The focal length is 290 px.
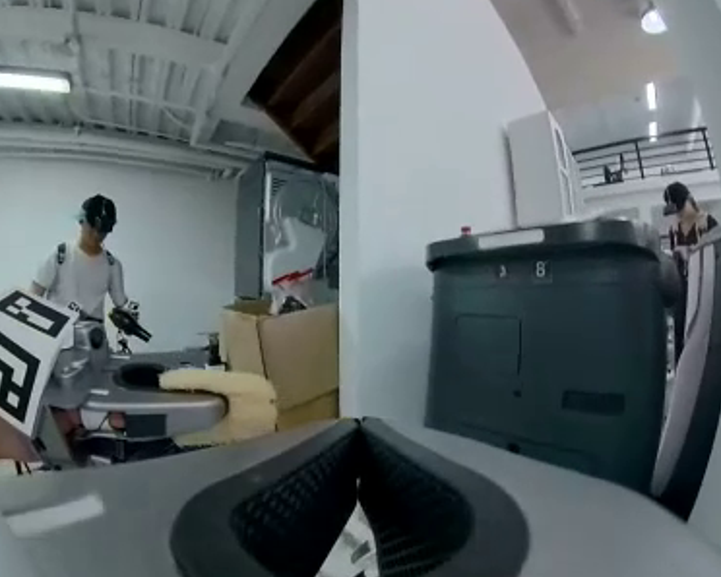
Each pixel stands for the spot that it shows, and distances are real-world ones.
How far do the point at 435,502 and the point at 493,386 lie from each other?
0.594m

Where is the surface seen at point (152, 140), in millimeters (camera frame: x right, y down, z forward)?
(-2096, -1478, 2385)

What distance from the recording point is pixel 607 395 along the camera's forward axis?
415 millimetres

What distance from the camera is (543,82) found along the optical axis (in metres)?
3.574

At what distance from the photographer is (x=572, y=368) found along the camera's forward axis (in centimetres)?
46.2

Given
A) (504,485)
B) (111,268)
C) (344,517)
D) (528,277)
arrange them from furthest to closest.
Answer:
(111,268), (528,277), (344,517), (504,485)

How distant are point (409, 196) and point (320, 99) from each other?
1422 mm

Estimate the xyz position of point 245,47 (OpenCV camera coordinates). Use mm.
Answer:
(-690, -1428, 1371)

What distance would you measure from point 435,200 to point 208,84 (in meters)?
1.952

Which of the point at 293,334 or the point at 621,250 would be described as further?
the point at 293,334

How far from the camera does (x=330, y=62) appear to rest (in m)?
1.594

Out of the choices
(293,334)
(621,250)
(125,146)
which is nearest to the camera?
(621,250)

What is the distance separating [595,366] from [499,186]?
1.230 metres

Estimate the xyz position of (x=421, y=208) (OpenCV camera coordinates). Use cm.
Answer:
(21.1, -27.9, 98.0)

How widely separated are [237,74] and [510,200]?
6.287 feet

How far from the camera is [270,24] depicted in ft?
3.989

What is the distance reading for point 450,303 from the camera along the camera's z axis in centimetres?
67.0

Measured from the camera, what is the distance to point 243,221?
176.2 centimetres

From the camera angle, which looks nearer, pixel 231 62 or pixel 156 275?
pixel 231 62

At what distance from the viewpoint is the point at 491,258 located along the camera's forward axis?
1.927ft

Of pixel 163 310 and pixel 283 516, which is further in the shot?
pixel 163 310

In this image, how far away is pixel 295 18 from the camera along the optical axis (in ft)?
3.922

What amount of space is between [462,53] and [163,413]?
188.2 centimetres
